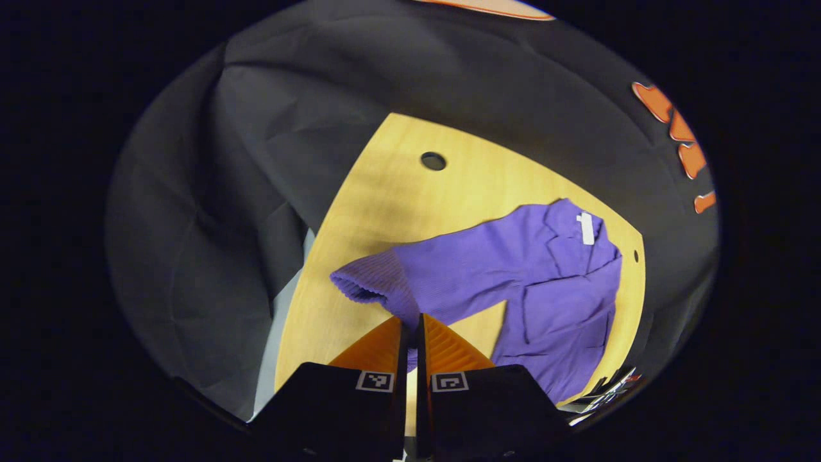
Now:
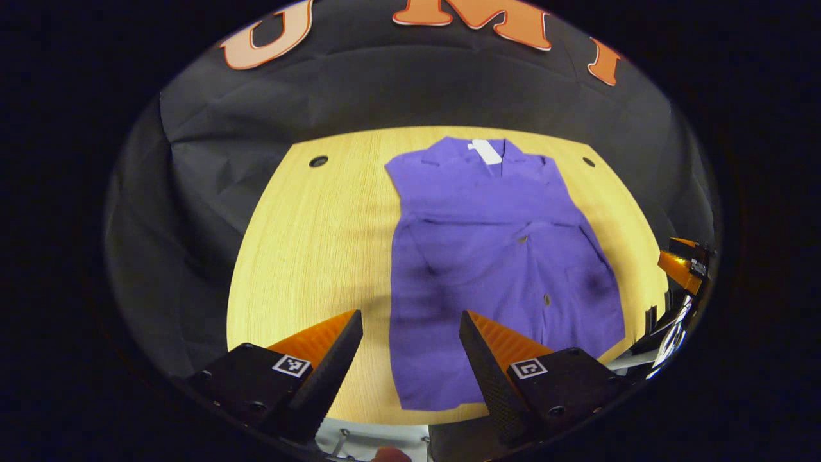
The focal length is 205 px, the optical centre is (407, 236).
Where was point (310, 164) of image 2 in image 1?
[422, 160]
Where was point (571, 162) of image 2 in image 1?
[627, 253]
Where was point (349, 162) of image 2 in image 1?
[472, 182]
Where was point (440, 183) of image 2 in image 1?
[553, 254]
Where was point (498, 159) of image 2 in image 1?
[591, 240]
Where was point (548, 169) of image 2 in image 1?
[616, 264]
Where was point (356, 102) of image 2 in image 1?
[511, 115]
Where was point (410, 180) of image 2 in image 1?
[532, 241]
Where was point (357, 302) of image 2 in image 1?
hidden
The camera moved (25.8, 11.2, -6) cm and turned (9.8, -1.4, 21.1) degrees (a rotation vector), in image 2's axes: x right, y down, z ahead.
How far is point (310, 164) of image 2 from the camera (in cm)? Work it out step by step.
Match in image 1: (422, 160)
Lens distortion: too large to triangulate
Depth ≈ 50.4 cm
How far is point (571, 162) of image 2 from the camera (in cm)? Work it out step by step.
Match in image 1: (627, 253)
Lens distortion: too large to triangulate
Depth ≈ 46.2 cm
